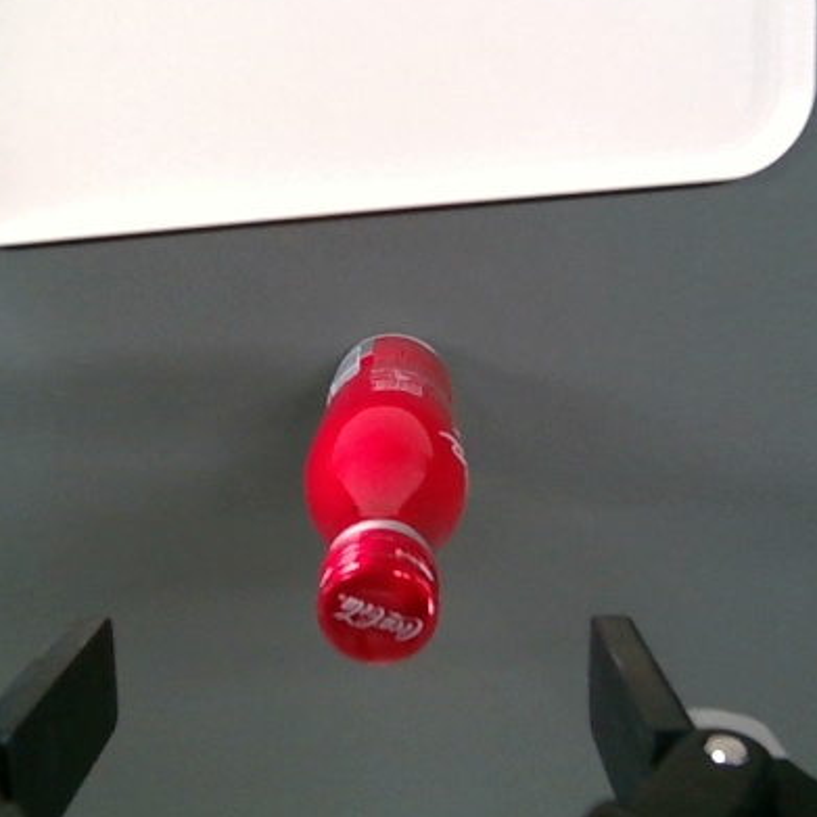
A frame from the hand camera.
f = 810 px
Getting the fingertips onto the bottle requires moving 0.8 cm to the right, 1.2 cm up and 7.2 cm forward.
